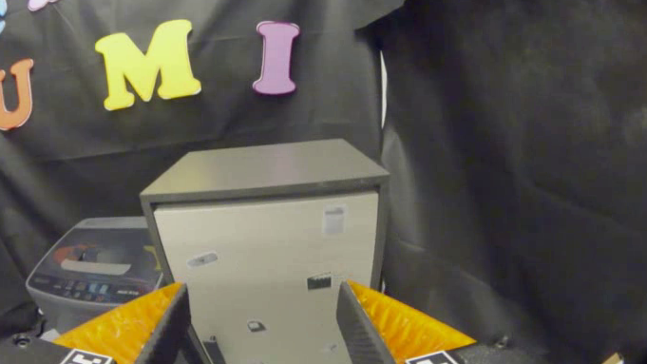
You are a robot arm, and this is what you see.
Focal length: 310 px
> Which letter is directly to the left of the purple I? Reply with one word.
M
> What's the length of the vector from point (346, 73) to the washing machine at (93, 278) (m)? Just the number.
1.019
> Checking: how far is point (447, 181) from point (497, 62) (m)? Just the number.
0.393
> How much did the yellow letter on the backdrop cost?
I can't tell the price of the yellow letter from the photo.
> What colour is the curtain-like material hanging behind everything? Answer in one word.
Black
